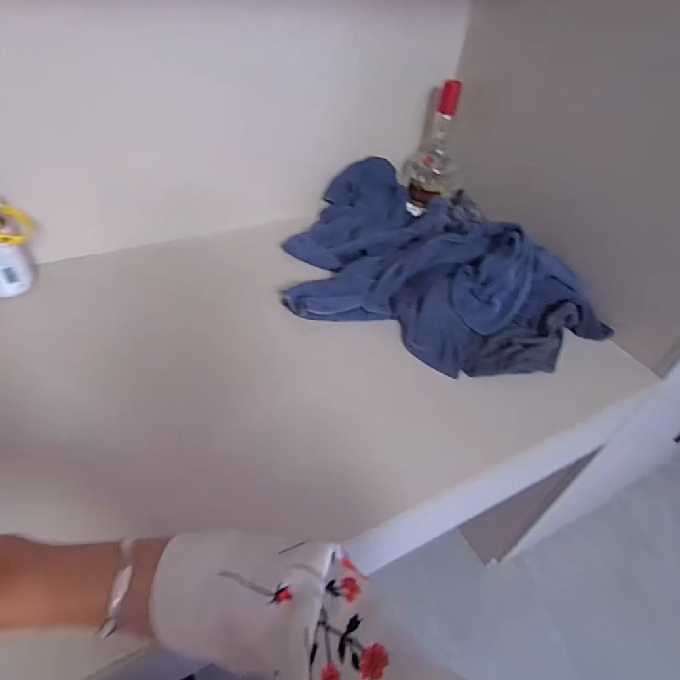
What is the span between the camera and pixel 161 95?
2.403 feet

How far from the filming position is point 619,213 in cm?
69.6

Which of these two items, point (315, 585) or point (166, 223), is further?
point (166, 223)

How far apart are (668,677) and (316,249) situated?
1.341 m

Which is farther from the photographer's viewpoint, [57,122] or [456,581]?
[456,581]

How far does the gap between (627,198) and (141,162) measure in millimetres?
771

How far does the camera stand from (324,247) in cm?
78.5

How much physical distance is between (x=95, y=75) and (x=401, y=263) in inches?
21.37

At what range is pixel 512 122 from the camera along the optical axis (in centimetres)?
83.2

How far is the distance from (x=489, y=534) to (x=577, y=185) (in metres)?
0.829

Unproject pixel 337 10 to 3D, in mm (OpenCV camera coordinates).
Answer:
(-5, -537, 738)

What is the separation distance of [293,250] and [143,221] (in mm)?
262

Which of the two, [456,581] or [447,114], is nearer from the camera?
[447,114]

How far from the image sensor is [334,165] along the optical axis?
849mm

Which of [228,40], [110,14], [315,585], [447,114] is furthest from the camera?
[447,114]

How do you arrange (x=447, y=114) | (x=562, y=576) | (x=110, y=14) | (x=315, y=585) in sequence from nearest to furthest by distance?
(x=315, y=585) → (x=110, y=14) → (x=447, y=114) → (x=562, y=576)

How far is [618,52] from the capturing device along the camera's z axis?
0.663 metres

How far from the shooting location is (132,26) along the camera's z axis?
26.66 inches

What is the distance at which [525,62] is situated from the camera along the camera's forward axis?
778 millimetres

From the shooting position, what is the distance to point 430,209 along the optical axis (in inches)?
35.53

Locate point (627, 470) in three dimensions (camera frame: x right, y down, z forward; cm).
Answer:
(84.9, 38.3, 133.5)

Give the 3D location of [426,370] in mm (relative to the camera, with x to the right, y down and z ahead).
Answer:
(119, 42, 623)

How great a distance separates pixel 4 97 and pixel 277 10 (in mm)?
424
